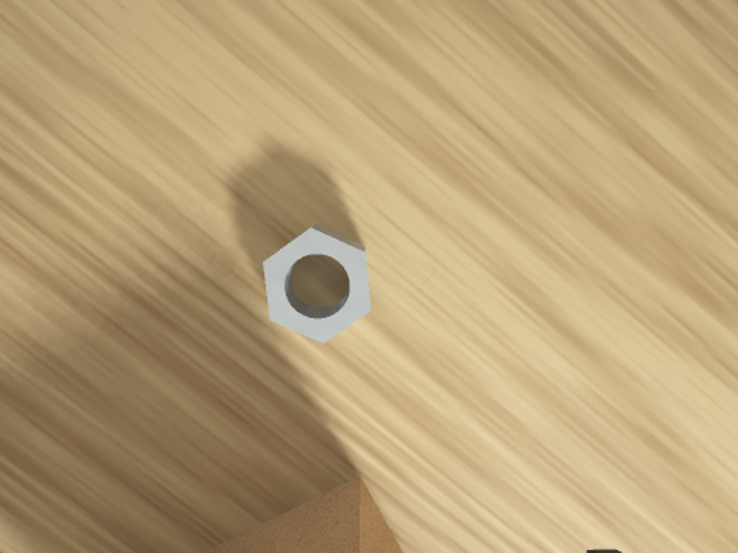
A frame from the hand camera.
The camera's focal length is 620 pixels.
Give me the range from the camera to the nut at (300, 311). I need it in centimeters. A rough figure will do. Estimated at 24 centimeters.
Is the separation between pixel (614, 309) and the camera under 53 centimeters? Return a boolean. True
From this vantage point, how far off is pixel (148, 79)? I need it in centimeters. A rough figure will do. It's 24 centimeters away.
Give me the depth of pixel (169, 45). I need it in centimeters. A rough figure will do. That's 24 centimeters.
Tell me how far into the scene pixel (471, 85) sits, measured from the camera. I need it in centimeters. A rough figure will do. Maybe 24 centimeters.
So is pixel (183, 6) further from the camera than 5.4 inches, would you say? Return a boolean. True
